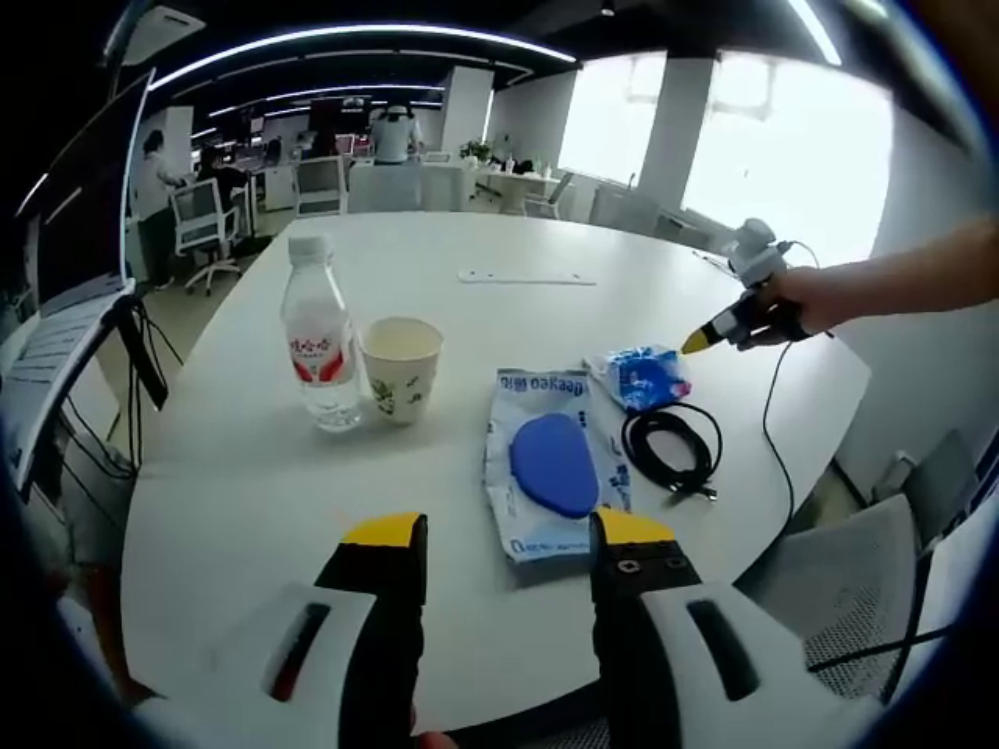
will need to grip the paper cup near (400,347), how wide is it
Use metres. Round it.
Something like 0.06m.

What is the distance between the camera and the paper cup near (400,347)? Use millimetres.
Close to 289mm.

